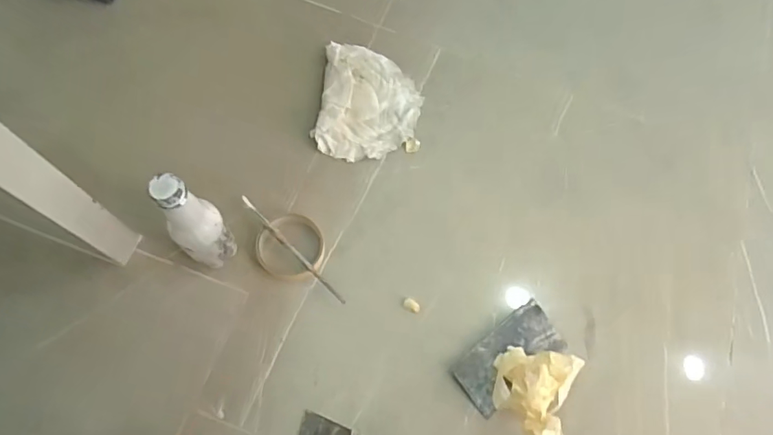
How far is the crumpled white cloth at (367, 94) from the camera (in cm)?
72.3
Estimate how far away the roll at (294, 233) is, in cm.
63.0
